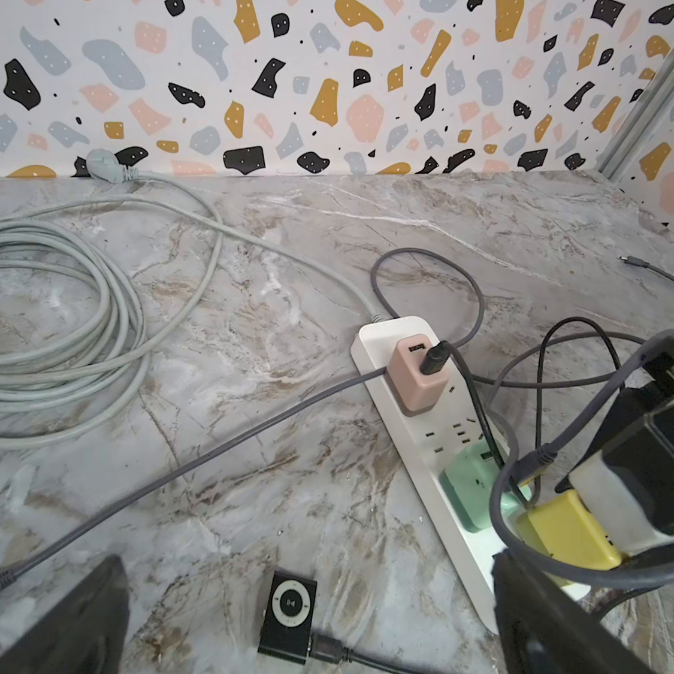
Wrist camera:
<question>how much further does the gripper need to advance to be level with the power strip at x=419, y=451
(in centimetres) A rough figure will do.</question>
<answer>17</answer>
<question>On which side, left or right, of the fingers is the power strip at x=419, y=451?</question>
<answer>right</answer>
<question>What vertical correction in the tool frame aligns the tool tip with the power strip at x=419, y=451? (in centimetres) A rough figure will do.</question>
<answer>down 11</answer>
